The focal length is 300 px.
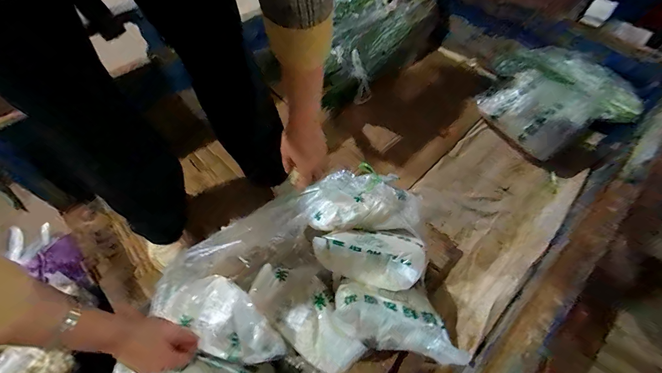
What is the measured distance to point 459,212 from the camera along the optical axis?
88.5cm

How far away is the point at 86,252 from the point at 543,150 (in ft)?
4.52

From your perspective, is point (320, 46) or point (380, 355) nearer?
point (320, 46)

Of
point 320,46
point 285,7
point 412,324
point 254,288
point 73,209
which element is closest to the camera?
point 285,7

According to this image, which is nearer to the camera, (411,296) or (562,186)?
(411,296)

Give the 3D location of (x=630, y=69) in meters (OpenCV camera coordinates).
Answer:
(0.878, -0.343, 0.893)

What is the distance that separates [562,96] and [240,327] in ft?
3.58

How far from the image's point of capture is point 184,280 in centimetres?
57.6

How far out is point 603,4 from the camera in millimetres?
1156

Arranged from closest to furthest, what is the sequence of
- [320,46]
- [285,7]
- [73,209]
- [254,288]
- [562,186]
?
[285,7]
[320,46]
[254,288]
[73,209]
[562,186]

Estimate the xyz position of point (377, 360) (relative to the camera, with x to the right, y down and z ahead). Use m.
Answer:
(0.099, 0.370, 0.634)

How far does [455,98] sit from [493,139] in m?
0.23

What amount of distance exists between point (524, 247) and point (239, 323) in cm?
74.8

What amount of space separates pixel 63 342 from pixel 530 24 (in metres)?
1.41

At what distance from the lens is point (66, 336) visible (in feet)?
1.08

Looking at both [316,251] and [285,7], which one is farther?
[316,251]

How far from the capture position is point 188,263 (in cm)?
56.3

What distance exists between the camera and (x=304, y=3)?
320 millimetres

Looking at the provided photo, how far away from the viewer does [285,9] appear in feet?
1.07

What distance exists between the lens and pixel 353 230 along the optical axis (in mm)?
657

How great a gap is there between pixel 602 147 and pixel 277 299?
3.679ft

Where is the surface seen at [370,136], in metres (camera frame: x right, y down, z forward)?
(0.135, -0.170, 1.028)

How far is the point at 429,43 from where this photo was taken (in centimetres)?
125.8
